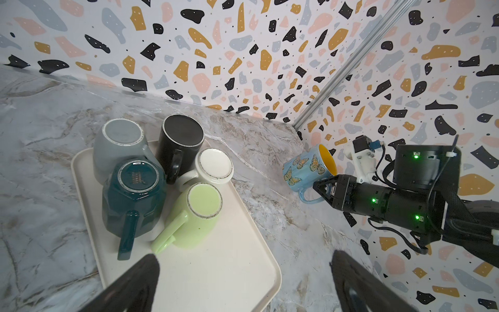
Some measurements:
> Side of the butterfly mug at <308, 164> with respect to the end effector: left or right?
That's right.
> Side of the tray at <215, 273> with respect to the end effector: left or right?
That's left.
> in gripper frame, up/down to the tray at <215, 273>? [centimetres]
Estimate: 21.9 cm down.
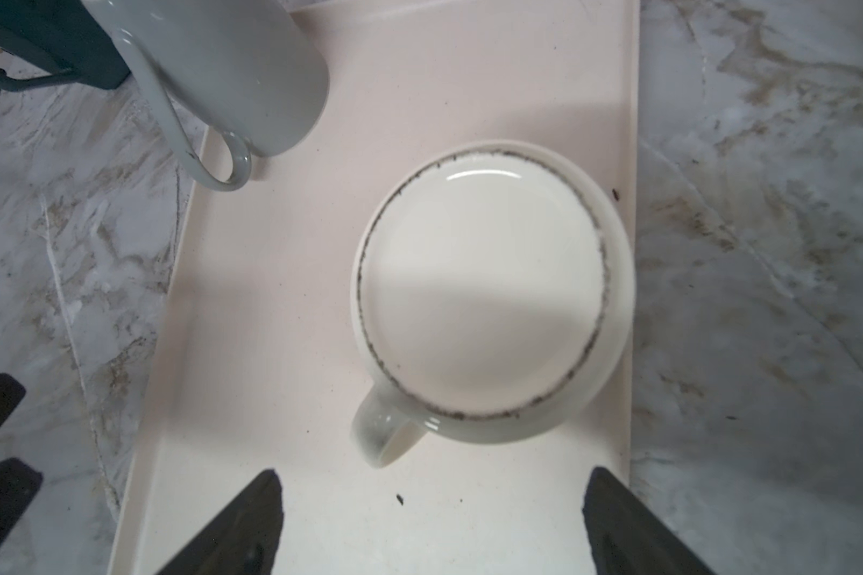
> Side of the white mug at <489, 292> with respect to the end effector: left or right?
That's right.
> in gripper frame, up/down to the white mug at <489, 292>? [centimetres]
Estimate: 4.2 cm up.
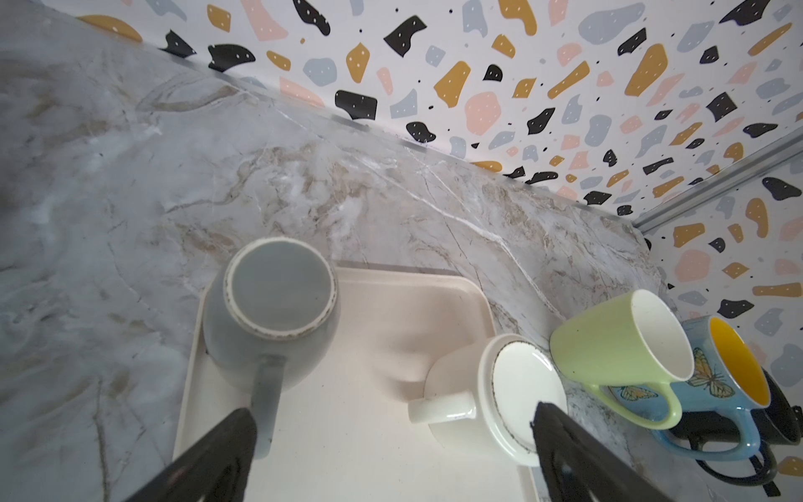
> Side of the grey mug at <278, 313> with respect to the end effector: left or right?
That's left.
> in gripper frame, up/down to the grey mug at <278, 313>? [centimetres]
Estimate: 0.8 cm up.
